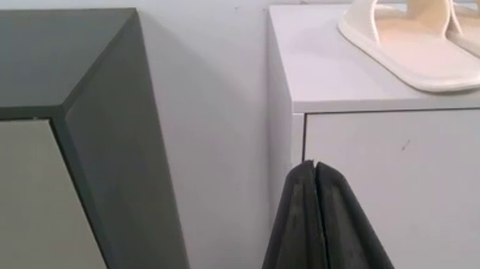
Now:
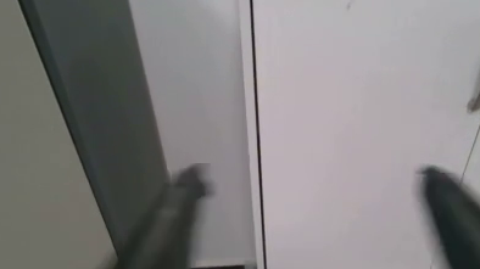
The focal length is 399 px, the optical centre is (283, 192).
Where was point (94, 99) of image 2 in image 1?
[123, 209]
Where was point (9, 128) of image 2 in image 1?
[37, 251]
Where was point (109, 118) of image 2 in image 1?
[135, 220]
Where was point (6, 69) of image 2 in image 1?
[39, 202]
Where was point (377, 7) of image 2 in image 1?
[429, 145]
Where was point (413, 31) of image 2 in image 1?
[464, 163]
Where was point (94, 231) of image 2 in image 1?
out of view
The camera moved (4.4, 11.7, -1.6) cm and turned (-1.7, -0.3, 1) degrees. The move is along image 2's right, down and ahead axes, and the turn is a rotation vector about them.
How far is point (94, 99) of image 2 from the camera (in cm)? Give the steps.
In image 1: (123, 209)
Lens distortion: small
Corrected for the turn = (123, 209) rotated by (1.7, 0.3, -1) degrees = (126, 200)
Parallax in y = 200 - 99 = 101 px
Pixels from centre = 200 - 192 = 8 px
Depth = (focal length * move down - pixels from centre * move ahead) / parallax = (399 * 11.7 - 8 * (-1.6)) / 101 = (4668.3 - (-12.8)) / 101 = 4681.1 / 101 = 46.3 cm
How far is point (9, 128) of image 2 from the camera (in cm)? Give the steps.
In image 1: (37, 251)
Lens distortion: small
Corrected for the turn = (37, 251) rotated by (1.7, 0.3, -1) degrees = (42, 243)
Parallax in y = 243 - 128 = 115 px
Pixels from centre = 243 - 192 = 51 px
Depth = (focal length * move down - pixels from centre * move ahead) / parallax = (399 * 11.7 - 51 * (-1.6)) / 115 = (4668.3 - (-81.6)) / 115 = 4749.9 / 115 = 41.3 cm
